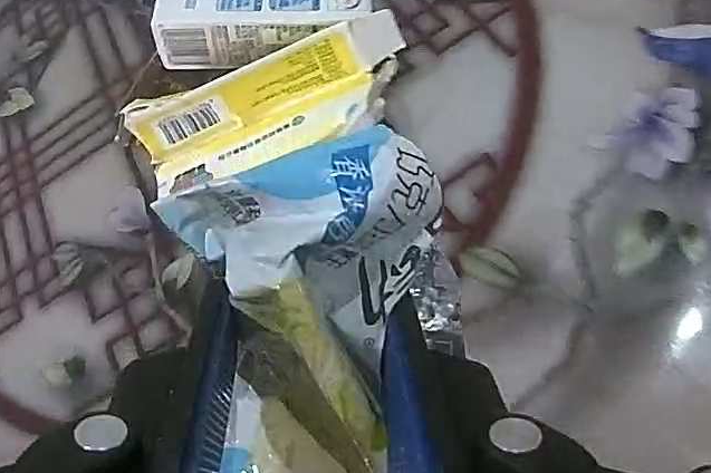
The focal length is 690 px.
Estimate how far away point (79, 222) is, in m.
0.369
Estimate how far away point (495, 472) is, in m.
0.072
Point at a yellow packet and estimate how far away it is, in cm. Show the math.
Pixel: (298, 97)
Edge pixels: (148, 152), (378, 64)
Span in pixels = √((378 − 148)² + (152 − 64)²) = 246 px
Actual span ≈ 12.0 cm
Depth = focal length × actual span ÷ span in pixels = 690 × 12.0 ÷ 246 = 33.7 cm
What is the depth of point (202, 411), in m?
0.086
